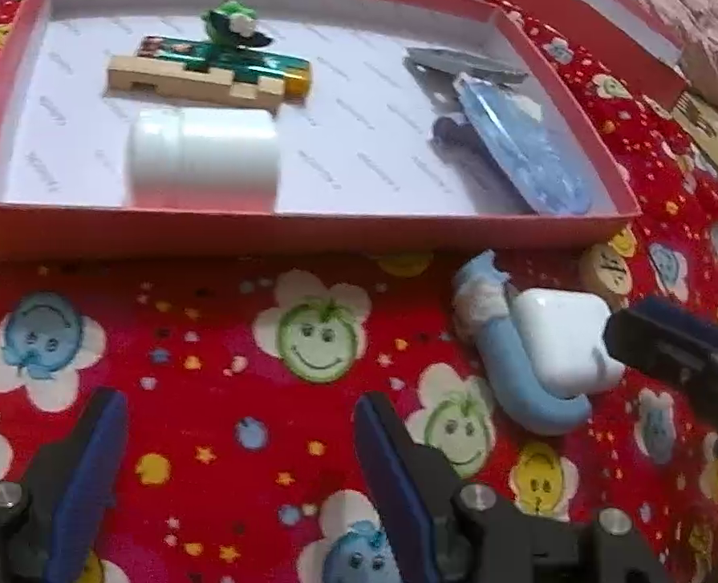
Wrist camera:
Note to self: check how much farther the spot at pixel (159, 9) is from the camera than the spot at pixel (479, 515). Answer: about 13.7 cm
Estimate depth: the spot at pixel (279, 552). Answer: about 12.3 cm
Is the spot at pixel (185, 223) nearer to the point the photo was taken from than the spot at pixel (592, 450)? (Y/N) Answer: Y
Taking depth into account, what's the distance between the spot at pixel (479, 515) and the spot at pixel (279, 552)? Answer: about 7.0 cm
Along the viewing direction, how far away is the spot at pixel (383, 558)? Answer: about 13.2 cm
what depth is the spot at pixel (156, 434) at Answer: about 12.6 cm
